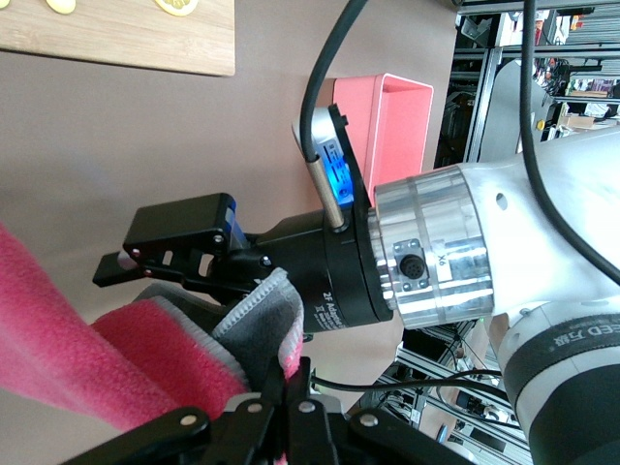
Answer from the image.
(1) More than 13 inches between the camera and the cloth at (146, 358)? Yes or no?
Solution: No.
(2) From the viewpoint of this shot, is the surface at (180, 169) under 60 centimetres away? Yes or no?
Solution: Yes.
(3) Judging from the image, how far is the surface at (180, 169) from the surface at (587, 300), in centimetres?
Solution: 43.5 centimetres or so.
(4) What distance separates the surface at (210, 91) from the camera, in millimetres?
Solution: The camera is 478 millimetres from the surface at (210, 91).
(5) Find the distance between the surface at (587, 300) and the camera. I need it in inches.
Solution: Roughly 8.2 inches from the viewpoint.
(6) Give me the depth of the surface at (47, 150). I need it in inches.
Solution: Depth: 13.9 inches.
